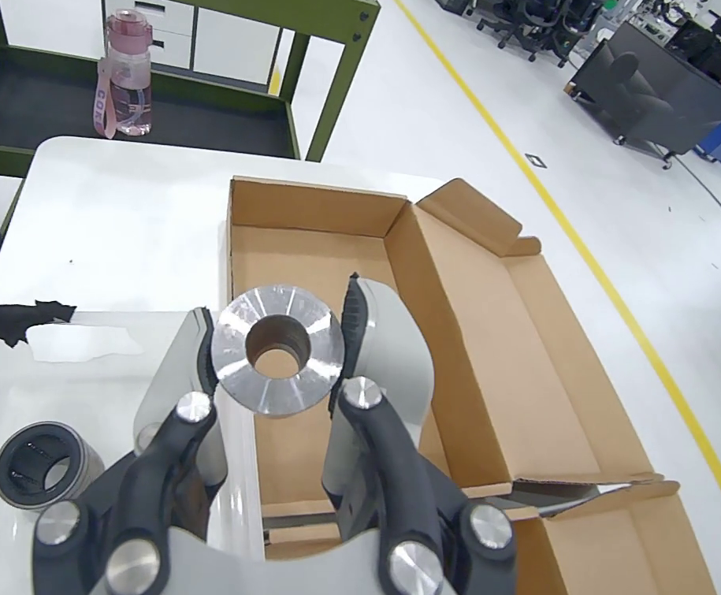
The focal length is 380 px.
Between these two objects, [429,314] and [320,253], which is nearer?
[429,314]

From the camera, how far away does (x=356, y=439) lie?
0.277ft

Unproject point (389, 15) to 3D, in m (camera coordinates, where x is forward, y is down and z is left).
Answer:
(3.053, -2.239, -0.228)

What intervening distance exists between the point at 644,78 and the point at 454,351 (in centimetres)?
356.7

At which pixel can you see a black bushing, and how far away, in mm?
(46,463), 230 mm

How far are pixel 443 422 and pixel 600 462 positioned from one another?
210mm

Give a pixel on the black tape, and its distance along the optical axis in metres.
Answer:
[15,317], 0.203 metres

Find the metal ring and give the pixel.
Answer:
(279, 362)

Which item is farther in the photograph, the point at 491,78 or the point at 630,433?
the point at 491,78

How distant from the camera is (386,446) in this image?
3.10 inches

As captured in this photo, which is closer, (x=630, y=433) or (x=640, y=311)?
(x=630, y=433)

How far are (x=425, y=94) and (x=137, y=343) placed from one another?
2.532 m

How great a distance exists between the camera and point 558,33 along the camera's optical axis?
3.678 metres

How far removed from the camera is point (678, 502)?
42.7 centimetres

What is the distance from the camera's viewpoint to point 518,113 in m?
2.745

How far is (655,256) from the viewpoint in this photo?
7.495ft

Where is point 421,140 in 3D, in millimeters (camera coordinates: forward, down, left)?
(2004, -796, -299)

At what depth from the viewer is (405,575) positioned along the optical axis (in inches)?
2.21

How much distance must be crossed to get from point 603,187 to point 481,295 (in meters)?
2.592

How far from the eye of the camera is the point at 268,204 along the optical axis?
16.50 inches
